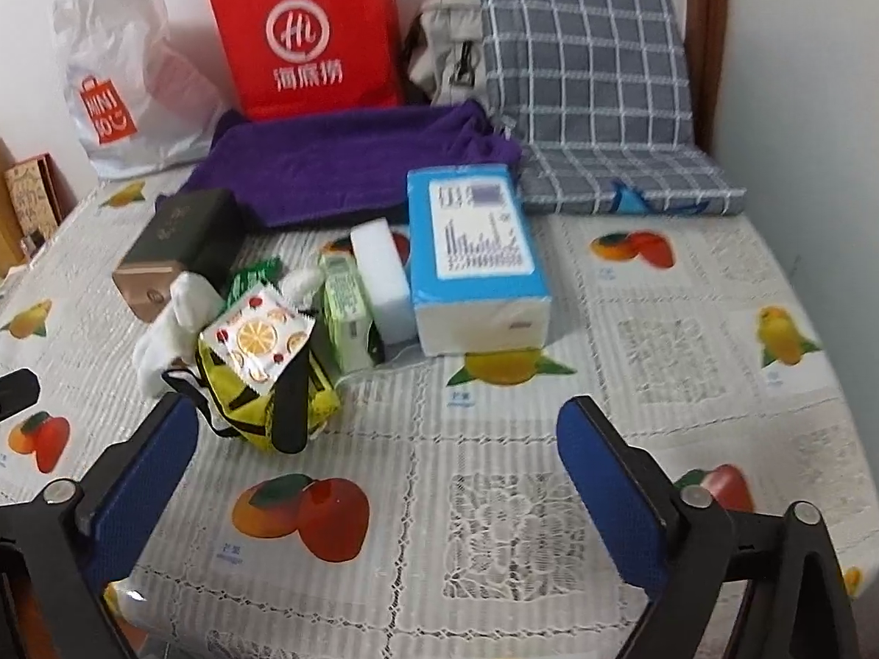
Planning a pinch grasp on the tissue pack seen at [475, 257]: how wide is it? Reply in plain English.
Side to side, the width of the tissue pack seen at [475, 257] is about 0.087 meters.
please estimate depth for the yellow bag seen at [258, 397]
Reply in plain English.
The camera sees the yellow bag seen at [258, 397] at a depth of 0.280 meters.
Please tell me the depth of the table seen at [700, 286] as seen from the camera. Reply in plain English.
Judging by eye, the table seen at [700, 286] is 0.319 meters from the camera.
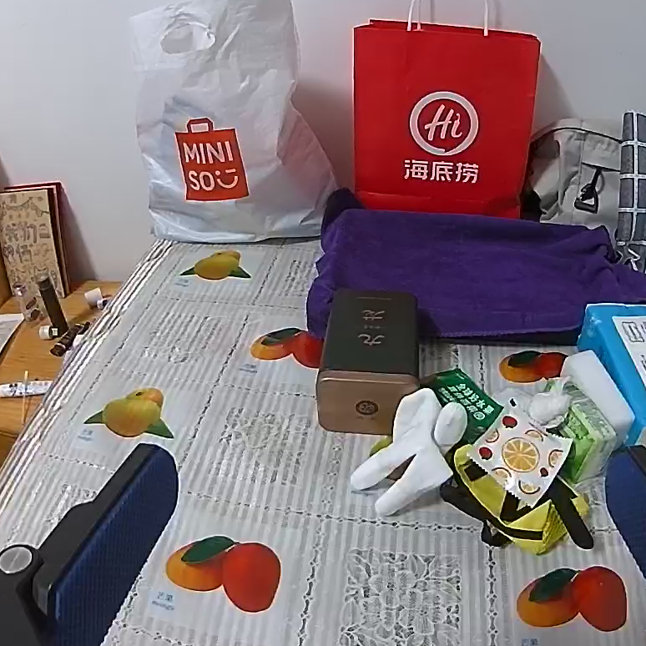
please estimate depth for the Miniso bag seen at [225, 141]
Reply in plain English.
The camera sees the Miniso bag seen at [225, 141] at a depth of 0.537 meters.
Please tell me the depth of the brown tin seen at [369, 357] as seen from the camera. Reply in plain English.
Judging by eye, the brown tin seen at [369, 357] is 0.405 meters from the camera.
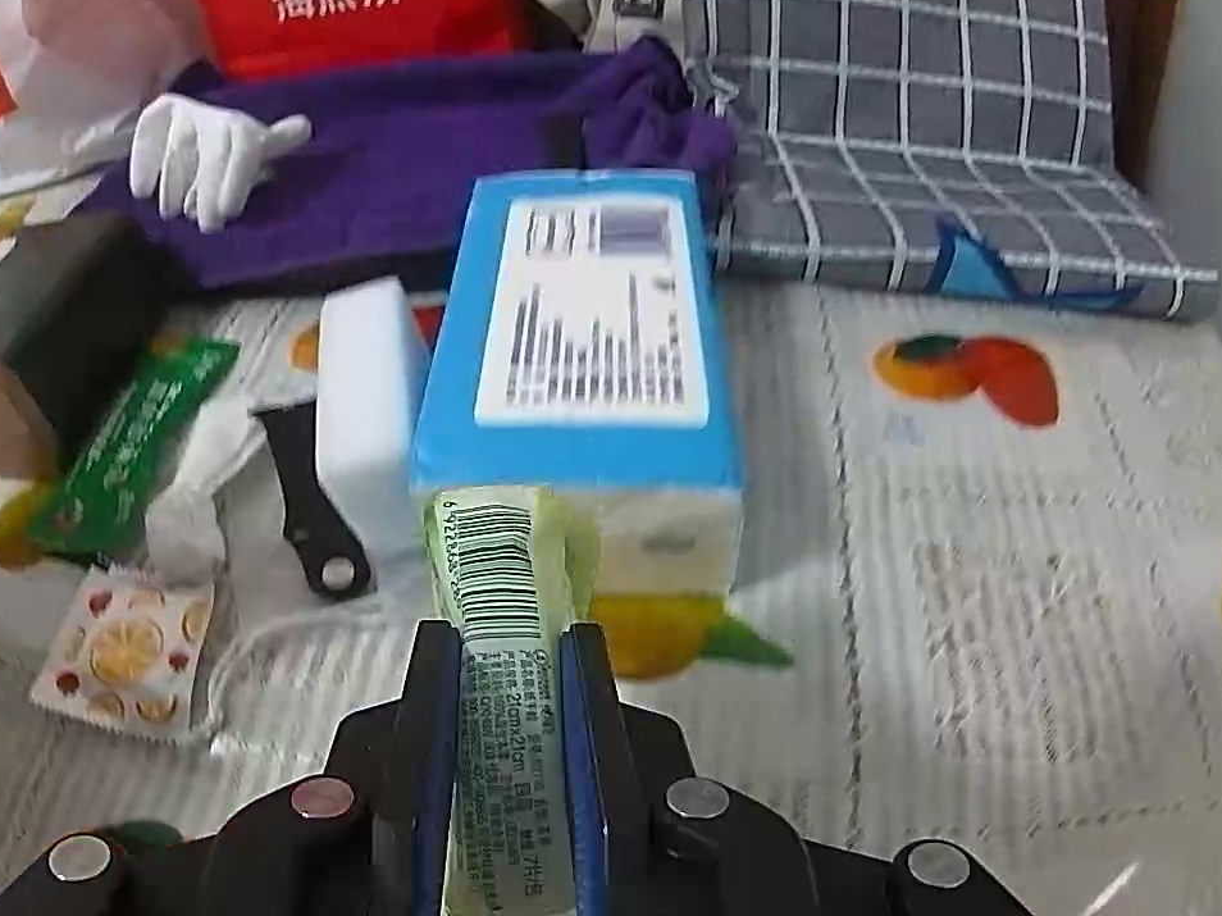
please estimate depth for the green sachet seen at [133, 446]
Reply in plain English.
The camera sees the green sachet seen at [133, 446] at a depth of 0.306 meters.
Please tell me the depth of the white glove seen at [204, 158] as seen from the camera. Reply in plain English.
Judging by eye, the white glove seen at [204, 158] is 0.408 meters from the camera.
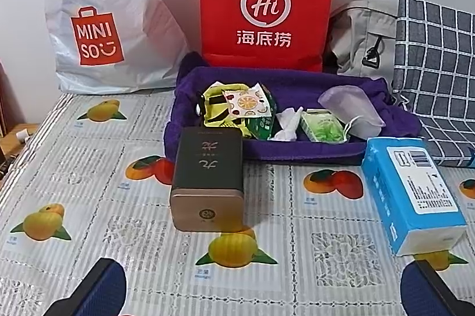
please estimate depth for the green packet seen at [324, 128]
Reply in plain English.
The camera sees the green packet seen at [324, 128] at a depth of 0.527 meters.
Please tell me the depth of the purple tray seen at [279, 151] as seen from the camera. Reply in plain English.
Judging by eye, the purple tray seen at [279, 151] is 0.484 meters from the camera.
